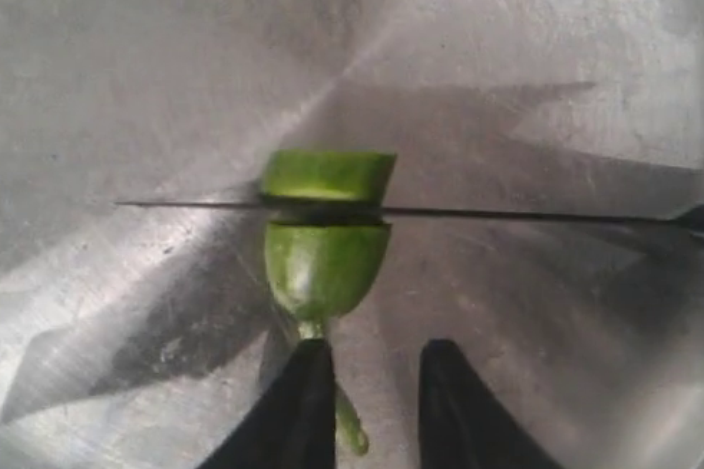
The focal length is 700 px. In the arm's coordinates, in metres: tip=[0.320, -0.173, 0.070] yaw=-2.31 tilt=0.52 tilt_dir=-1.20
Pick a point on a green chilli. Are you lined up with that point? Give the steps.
Green chilli: at (326, 267)
Going straight down, the gripper lands at: (331, 361)
Offset right in the image ≈ -0.008 m
Offset up in the image ≈ 0.021 m
Image right, in the arm's axes = (cos(yaw), sin(yaw)) = (cos(-2.31), sin(-2.31)) = (-0.674, -0.739)
Image up, in the arm's axes = (-sin(yaw), cos(yaw)) = (0.739, -0.674)
Move = offset right × image right + offset up × image up = -0.008 × (-0.674, -0.739) + 0.021 × (0.739, -0.674) = (0.021, -0.008) m
Target = tip + move = (0.320, -0.173) + (0.021, -0.008) = (0.341, -0.181) m
Distance to move = √(0.021² + (-0.008)²) = 0.022 m
Lined up (within 0.02 m)? 0.022 ≥ 0.02, so no
